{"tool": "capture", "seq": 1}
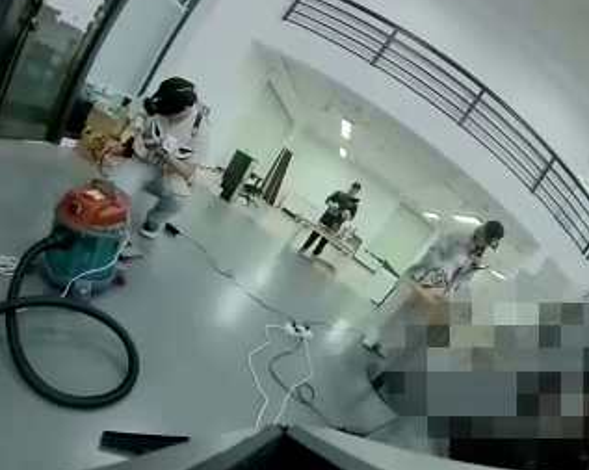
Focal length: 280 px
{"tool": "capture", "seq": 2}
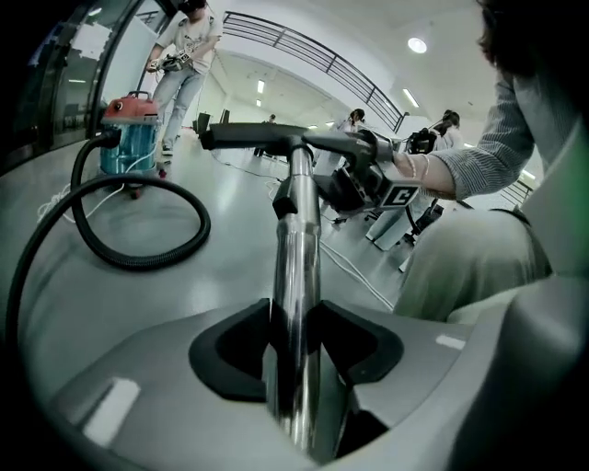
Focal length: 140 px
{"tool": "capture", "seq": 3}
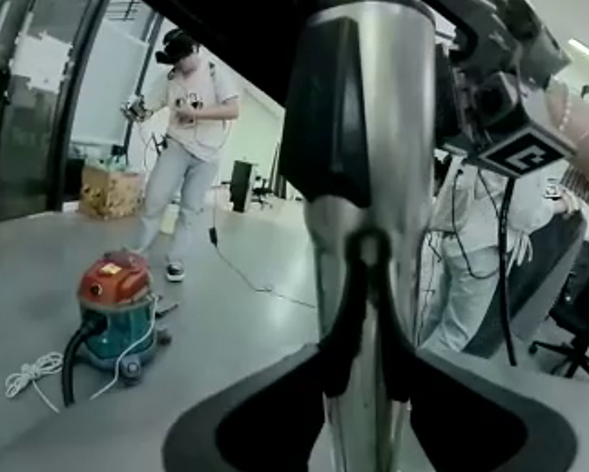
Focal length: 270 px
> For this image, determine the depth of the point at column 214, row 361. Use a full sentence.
The point at column 214, row 361 appears at a camera distance of 4.3 ft.
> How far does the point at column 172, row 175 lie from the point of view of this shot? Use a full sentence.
The point at column 172, row 175 sits 6.0 ft from the camera.
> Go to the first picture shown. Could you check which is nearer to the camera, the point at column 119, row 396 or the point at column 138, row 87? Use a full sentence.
Looking at the point at column 119, row 396 and the point at column 138, row 87, what sits nearer the lens is the point at column 119, row 396.
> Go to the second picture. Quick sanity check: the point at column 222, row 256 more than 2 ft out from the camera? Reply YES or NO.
NO
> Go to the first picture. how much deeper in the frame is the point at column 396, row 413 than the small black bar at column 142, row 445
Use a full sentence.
Relative to the small black bar at column 142, row 445, the point at column 396, row 413 is further back by 3.5 ft.
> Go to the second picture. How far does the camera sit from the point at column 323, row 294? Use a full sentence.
The depth of the point at column 323, row 294 is 1.6 ft.
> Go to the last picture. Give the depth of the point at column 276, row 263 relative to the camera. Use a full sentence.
The camera sees the point at column 276, row 263 at a depth of 9.3 ft.
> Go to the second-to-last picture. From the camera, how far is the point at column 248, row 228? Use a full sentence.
From where the picture was taken, the point at column 248, row 228 is about 2.1 ft away.
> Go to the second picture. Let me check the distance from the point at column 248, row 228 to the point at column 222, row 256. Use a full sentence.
The straight-line distance between the point at column 248, row 228 and the point at column 222, row 256 is 0.7 ft.
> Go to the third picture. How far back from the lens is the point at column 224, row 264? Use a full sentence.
The point at column 224, row 264 sits 8.1 ft from the camera.
